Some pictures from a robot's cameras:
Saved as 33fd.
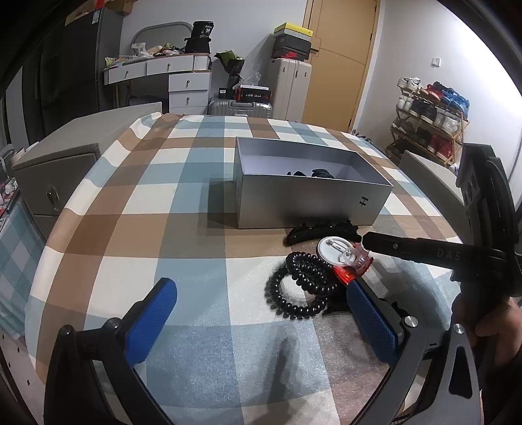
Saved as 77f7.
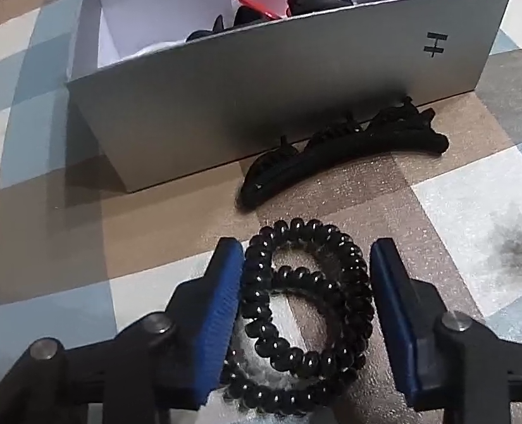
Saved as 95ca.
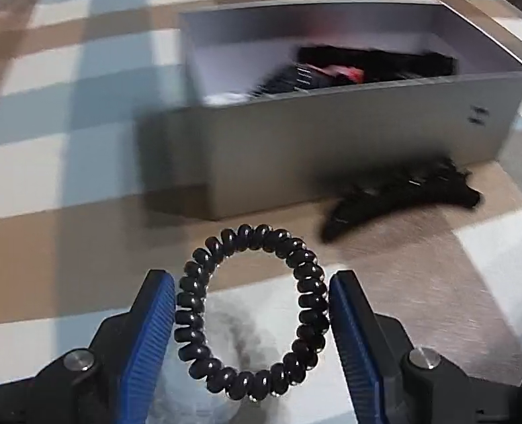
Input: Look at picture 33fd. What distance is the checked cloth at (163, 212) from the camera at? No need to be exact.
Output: 8 in
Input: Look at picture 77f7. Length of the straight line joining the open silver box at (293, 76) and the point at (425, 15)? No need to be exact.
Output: 2 in
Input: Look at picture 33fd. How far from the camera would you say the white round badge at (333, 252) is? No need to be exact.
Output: 8 in
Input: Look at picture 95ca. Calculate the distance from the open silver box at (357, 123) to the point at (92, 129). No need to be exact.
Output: 6 in
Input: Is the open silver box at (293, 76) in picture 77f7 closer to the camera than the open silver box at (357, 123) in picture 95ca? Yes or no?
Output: yes
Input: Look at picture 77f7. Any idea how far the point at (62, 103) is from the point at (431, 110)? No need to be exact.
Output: 8 in
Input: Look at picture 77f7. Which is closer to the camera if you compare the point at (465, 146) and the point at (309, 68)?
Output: the point at (309, 68)
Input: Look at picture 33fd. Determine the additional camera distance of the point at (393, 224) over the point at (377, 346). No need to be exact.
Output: 8 in
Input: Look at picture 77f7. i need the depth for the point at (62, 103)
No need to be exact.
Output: 8 in
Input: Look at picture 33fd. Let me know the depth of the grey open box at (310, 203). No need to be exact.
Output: 8 in
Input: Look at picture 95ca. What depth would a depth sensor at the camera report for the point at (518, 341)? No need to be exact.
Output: 6 in
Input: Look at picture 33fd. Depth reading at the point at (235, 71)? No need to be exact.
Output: 58 in
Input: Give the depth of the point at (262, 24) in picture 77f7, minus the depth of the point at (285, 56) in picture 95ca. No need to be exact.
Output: -5 in
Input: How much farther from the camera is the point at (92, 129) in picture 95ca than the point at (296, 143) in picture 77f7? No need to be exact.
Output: 3 in
